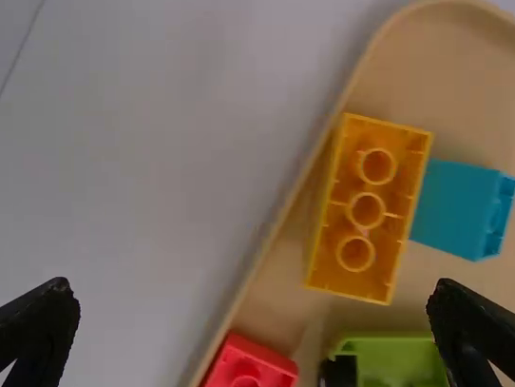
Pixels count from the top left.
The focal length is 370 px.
Should the hand be moved left or right to match up with the orange block at (x=366, y=210)?
right
Should the hand be moved left or right to match up with the blue block at (x=460, y=208)?
right
What depth would a depth sensor at the camera report for the orange block at (x=366, y=210)? (Unit: meters) Just the number.
0.138
Depth to the blue block at (x=460, y=208), please. (Unit: meters) Just the number.
0.132
